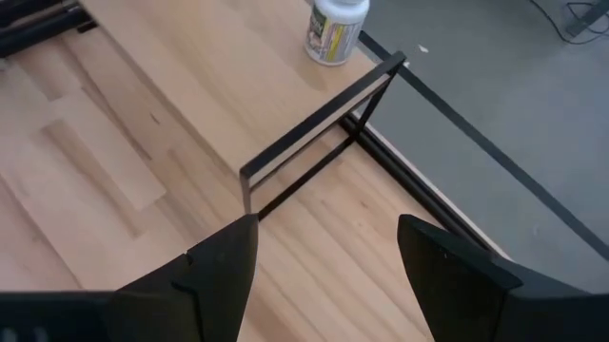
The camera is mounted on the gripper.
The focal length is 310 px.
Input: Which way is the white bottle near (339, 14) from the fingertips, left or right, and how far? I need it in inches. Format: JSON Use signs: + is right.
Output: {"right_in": 0.8}
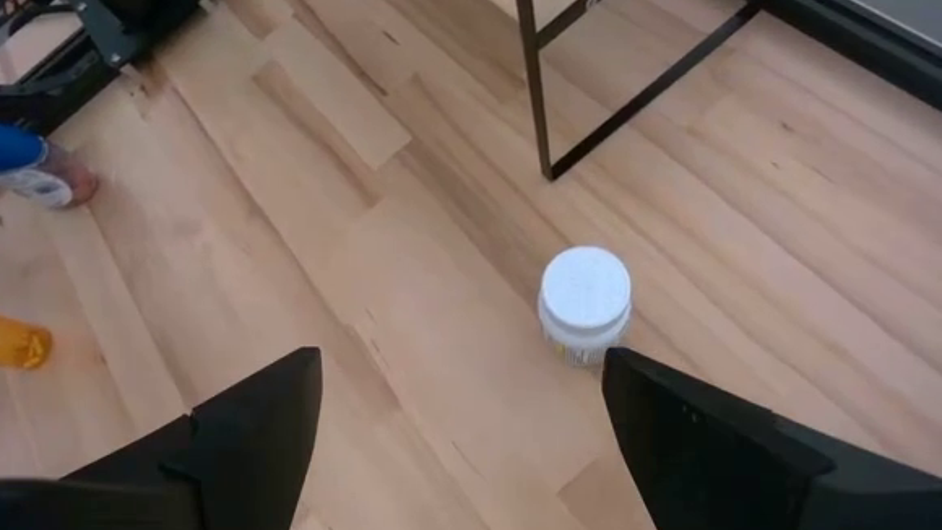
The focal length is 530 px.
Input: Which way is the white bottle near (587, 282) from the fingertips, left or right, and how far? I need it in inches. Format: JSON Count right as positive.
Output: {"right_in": 2.9}
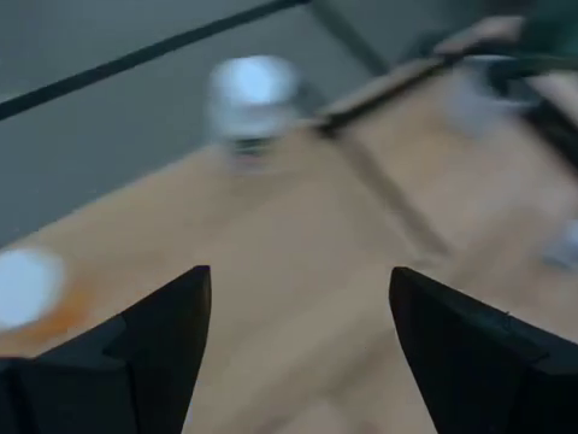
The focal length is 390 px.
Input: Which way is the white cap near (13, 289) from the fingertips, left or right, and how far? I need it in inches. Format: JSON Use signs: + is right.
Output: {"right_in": -6.7}
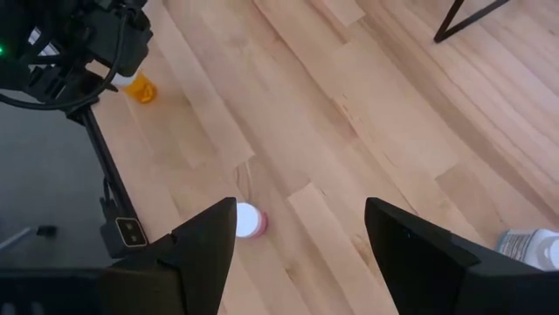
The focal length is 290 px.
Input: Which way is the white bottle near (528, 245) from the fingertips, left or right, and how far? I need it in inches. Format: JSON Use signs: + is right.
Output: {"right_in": 9.9}
